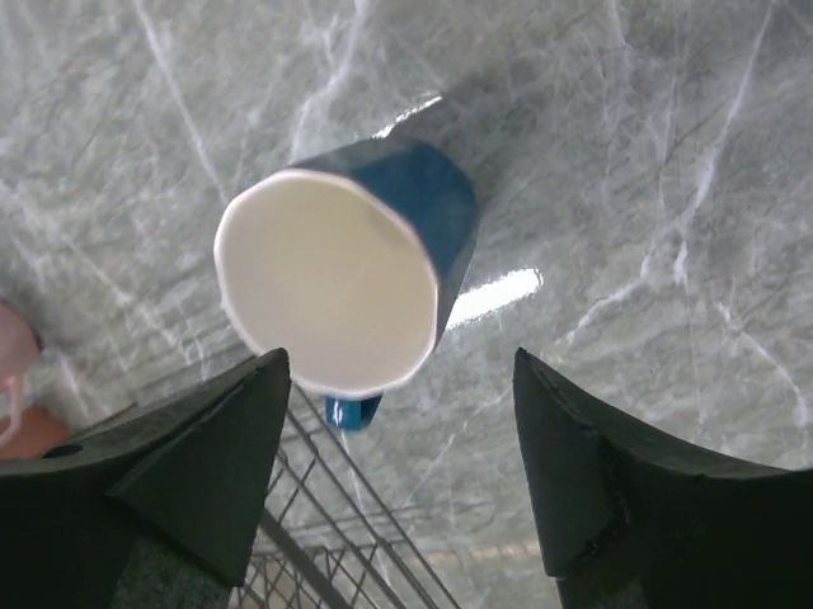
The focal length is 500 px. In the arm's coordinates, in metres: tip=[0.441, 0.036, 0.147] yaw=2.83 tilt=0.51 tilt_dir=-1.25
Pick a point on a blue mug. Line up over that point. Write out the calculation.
Blue mug: pixel (343, 254)
Spot straight below the gripper: (417, 334)
Gap right in the image ≈ -0.028 m
Gap up in the image ≈ 0.022 m
Image right, in the arm's axes = (cos(yaw), sin(yaw)) = (cos(2.83), sin(2.83)) = (-0.952, 0.307)
Image up, in the arm's axes = (-sin(yaw), cos(yaw)) = (-0.307, -0.952)
Move = gap right · image right + gap up · image up = -0.028 · (-0.952, 0.307) + 0.022 · (-0.307, -0.952) = (0.020, -0.030) m
Goal = tip + move = (0.441, 0.036) + (0.020, -0.030) = (0.461, 0.006) m
Distance to move = √(0.020² + (-0.030)²) = 0.036 m
Already lined up (within 0.02 m)? 0.036 ≥ 0.02, so no
